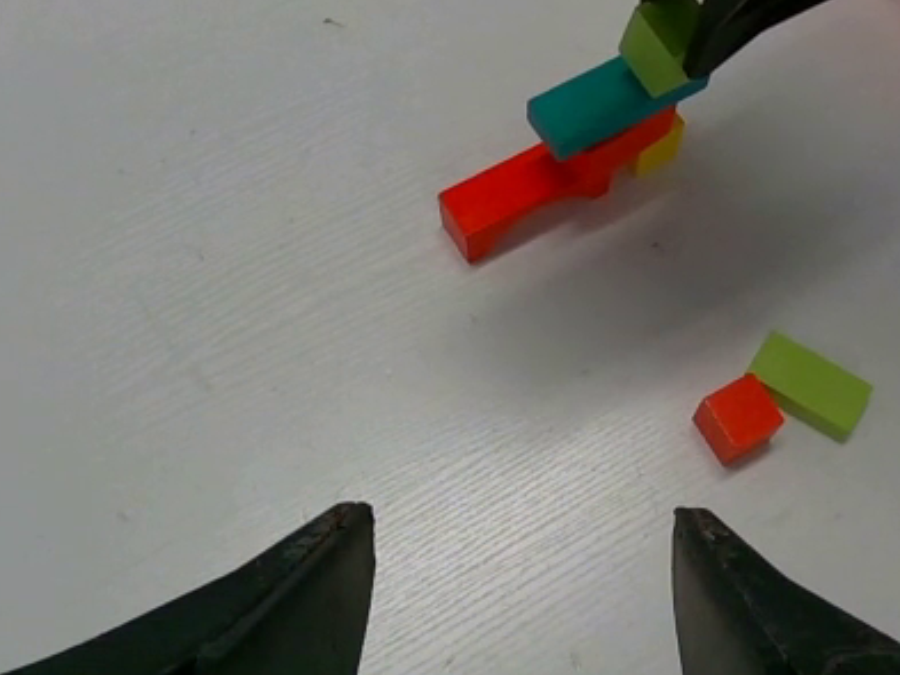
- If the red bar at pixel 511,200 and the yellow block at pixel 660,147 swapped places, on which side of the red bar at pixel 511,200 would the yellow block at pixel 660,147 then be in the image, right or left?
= left
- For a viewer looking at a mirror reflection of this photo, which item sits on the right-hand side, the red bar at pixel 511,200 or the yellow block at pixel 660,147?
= the red bar
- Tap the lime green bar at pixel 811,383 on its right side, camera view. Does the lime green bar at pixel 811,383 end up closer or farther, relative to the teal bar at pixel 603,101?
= closer
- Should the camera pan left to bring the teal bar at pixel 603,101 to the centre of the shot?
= no
